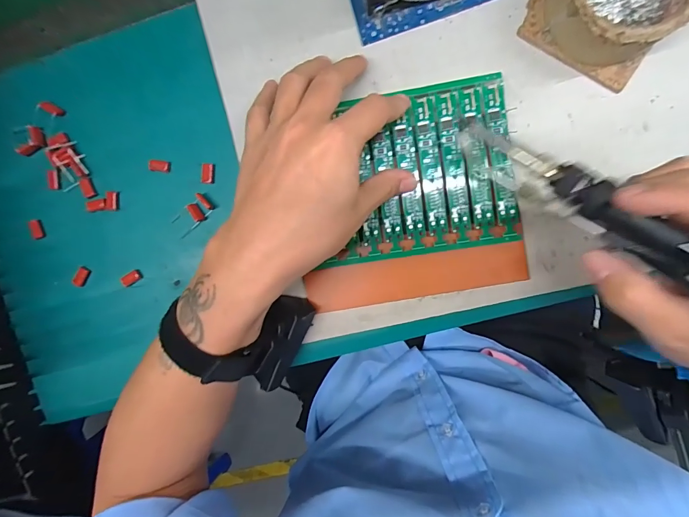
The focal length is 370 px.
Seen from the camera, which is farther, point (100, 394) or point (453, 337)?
point (453, 337)

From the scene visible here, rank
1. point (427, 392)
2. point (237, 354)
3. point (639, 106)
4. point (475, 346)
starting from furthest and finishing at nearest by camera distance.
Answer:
point (475, 346) > point (427, 392) > point (639, 106) > point (237, 354)

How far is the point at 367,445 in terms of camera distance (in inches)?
15.02

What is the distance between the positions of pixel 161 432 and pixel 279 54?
29.0cm

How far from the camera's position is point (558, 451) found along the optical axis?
0.996 ft

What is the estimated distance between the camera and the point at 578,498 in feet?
0.844

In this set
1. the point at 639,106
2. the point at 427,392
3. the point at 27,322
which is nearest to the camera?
the point at 639,106

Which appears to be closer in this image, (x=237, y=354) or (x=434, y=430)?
(x=237, y=354)

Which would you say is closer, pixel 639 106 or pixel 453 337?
pixel 639 106

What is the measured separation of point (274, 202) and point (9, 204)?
27.4cm

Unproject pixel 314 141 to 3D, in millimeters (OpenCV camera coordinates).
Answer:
(-17, -67, 214)

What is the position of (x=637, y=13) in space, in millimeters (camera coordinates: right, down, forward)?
(206, -172, 263)

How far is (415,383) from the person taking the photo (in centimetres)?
43.3

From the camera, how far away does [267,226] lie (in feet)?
0.673

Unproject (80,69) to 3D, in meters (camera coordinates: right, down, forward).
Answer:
(-0.217, -0.156, 0.307)

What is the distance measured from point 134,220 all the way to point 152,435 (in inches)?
6.75

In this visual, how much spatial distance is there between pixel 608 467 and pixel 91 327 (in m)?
0.428

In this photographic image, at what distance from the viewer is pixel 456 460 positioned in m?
0.321

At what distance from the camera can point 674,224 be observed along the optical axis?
179mm

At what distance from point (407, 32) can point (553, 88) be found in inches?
4.58

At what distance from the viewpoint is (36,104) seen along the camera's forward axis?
0.309 meters

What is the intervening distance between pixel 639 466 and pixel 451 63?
0.330 m

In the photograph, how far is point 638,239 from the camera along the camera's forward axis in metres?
0.188
